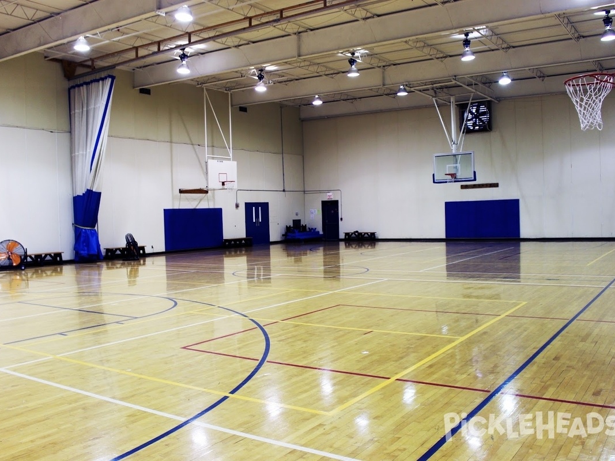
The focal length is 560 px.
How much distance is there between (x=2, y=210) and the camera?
19876 mm

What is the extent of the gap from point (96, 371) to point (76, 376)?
0.22m

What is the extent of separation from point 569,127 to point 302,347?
23.3m

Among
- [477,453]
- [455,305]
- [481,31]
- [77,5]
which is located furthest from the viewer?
[481,31]

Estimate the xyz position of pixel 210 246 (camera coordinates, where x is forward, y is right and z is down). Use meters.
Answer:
(27.82, -4.81, 0.82)

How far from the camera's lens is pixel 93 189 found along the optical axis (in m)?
21.2

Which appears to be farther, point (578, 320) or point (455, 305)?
point (455, 305)

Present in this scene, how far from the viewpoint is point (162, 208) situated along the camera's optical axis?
2535 centimetres

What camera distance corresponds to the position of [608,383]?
5.37 meters

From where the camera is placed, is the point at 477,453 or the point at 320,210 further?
the point at 320,210

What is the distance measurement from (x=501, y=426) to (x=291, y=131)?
29.9 m

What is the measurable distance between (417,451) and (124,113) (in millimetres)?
22522

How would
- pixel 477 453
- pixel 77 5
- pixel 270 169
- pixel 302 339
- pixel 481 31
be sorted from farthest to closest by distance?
pixel 270 169 → pixel 481 31 → pixel 77 5 → pixel 302 339 → pixel 477 453

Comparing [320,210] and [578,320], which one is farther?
[320,210]

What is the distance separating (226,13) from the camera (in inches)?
701

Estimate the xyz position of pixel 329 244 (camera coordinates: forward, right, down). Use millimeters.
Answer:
(30289, 1214, 732)

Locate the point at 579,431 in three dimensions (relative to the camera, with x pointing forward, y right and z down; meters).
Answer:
(4.25, 2.06, 1.52)

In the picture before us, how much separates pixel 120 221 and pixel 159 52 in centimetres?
772

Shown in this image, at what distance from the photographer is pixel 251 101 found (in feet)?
91.8

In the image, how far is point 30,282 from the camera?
15.8 meters

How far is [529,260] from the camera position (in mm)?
17555

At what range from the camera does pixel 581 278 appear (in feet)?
43.2

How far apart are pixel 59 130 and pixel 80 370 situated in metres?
17.7
